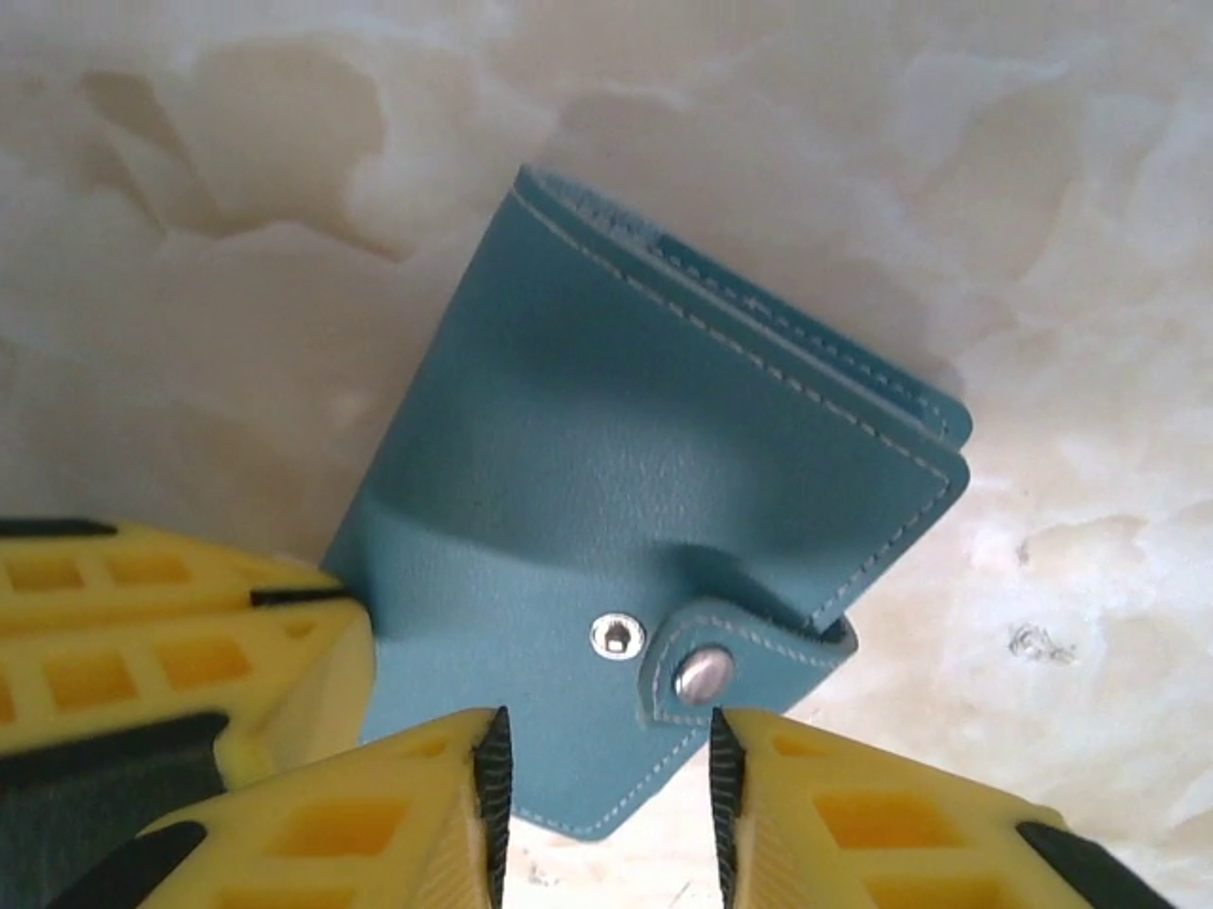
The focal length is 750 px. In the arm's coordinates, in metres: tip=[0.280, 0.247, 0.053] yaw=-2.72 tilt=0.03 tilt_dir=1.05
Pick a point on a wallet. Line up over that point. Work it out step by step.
Wallet: at (641, 481)
Where the gripper would land: (614, 621)
Offset right in the picture ~ 0.004 m
Offset up in the picture ~ 0.024 m
Picture right, in the arm's axes = (cos(yaw), sin(yaw)) = (cos(-2.72), sin(-2.72)) = (-0.912, -0.409)
Picture up, in the arm's axes = (-sin(yaw), cos(yaw)) = (0.409, -0.912)
Move = offset right * picture right + offset up * picture up = 0.004 * (-0.912, -0.409) + 0.024 * (0.409, -0.912) = (0.006, -0.024) m
Target = tip + move = (0.280, 0.247) + (0.006, -0.024) = (0.286, 0.223) m
Distance to move = sqrt(0.006**2 + (-0.024)**2) = 0.025 m
Lined up before moving (within 0.02 m)? 0.025 >= 0.02, so no
